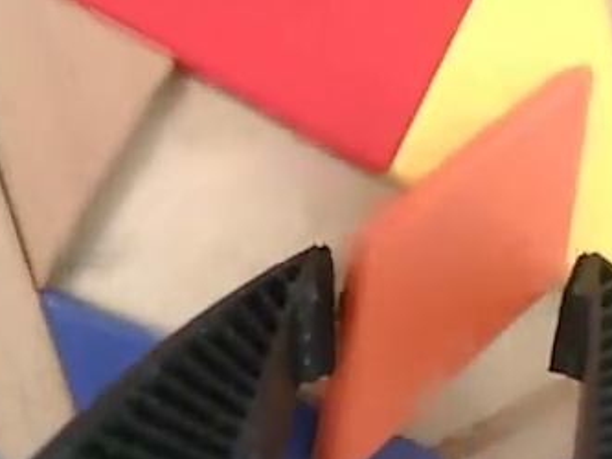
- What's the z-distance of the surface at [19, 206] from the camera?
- 11.3 cm.
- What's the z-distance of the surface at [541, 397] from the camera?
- 14.8 cm.
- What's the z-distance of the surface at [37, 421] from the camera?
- 11.5 cm.
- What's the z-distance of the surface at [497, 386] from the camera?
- 14.7 cm.
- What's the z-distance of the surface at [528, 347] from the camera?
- 14.9 cm.
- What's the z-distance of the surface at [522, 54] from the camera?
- 13.7 cm.
